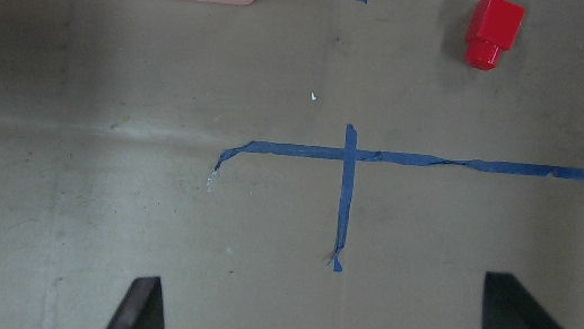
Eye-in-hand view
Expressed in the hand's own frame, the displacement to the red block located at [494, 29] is 16.2 centimeters to the right, 8.8 centimeters up and 27.8 centimeters forward.
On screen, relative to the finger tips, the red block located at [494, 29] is higher.
